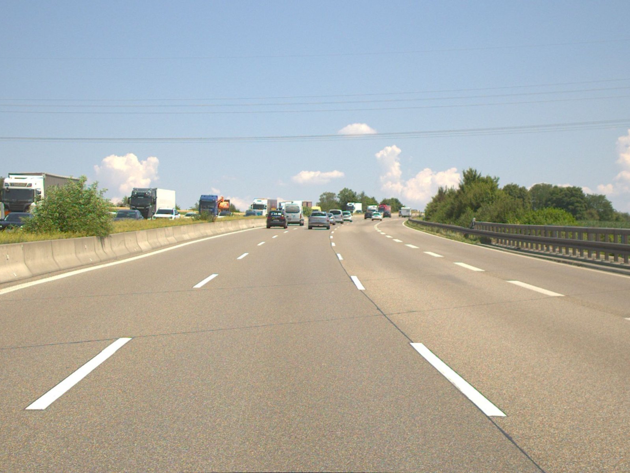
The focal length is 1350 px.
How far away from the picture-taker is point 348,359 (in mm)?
14557

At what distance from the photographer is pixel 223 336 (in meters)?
17.0

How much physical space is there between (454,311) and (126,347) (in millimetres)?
8001

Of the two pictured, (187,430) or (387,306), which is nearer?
(187,430)

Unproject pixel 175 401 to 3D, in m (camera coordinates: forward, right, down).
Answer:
(11.11, -1.15, 1.35)

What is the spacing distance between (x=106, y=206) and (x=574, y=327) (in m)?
26.5

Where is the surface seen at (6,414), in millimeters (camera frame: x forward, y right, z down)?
(10208, -2340, 1342)

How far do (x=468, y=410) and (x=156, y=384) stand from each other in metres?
2.96

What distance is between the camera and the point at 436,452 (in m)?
8.81

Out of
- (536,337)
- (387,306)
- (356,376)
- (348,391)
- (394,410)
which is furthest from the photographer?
(387,306)

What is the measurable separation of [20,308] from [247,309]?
3.61 metres

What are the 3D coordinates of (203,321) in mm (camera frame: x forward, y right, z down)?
(19280, -1590, 1203)

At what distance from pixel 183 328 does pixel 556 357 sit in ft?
18.4

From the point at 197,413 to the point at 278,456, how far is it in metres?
1.99

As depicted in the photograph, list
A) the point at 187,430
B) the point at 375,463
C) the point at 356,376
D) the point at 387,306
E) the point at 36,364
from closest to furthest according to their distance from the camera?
1. the point at 375,463
2. the point at 187,430
3. the point at 356,376
4. the point at 36,364
5. the point at 387,306

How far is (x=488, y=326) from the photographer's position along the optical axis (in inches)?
756

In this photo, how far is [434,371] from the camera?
1343 cm

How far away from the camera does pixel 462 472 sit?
8.09m

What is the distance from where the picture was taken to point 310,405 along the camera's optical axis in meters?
10.9

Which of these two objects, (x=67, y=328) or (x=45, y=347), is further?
(x=67, y=328)

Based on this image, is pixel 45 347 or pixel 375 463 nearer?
pixel 375 463

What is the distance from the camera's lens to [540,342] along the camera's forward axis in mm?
16879

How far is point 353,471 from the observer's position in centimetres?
812
